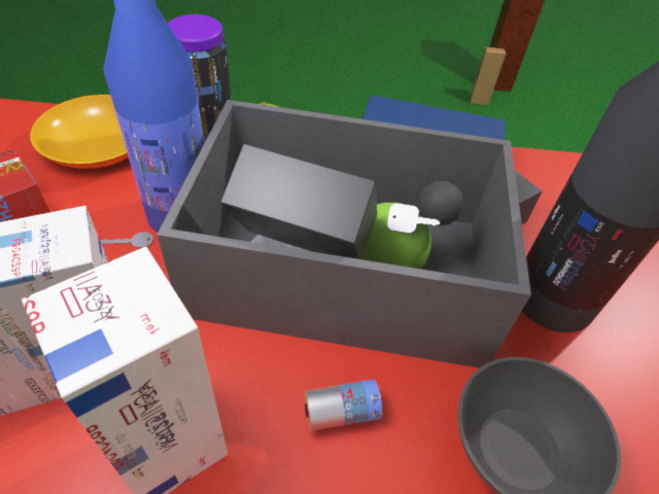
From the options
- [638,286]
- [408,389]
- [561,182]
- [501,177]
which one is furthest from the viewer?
[561,182]

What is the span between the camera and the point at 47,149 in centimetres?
63.1

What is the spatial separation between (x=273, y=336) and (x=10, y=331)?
0.719 feet

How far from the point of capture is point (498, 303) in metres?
0.410

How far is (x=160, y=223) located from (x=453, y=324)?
328 millimetres

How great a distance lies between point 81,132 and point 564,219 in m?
0.594

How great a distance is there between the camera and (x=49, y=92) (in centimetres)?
194.1

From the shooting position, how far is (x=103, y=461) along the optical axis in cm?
41.0

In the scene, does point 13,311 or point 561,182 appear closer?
point 13,311

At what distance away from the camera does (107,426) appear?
285mm

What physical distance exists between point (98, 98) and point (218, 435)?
0.509 metres

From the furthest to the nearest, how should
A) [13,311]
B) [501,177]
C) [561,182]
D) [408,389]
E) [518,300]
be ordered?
[561,182]
[501,177]
[408,389]
[518,300]
[13,311]

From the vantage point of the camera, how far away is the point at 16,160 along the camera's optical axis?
53.2 cm

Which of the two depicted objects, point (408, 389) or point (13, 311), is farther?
point (408, 389)

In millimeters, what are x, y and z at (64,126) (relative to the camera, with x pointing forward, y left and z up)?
(669, 347, 158)

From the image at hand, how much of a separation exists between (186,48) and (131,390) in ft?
1.369

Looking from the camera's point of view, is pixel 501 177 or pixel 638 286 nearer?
pixel 501 177

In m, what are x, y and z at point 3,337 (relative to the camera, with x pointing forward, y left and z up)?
(0.363, 0.231, -0.064)

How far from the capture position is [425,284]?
40.7 centimetres

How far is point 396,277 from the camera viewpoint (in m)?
0.406

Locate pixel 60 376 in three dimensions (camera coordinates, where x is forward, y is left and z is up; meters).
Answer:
(0.252, 0.132, -0.064)

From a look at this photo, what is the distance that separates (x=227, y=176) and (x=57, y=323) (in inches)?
12.38

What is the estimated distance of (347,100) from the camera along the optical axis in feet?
6.667
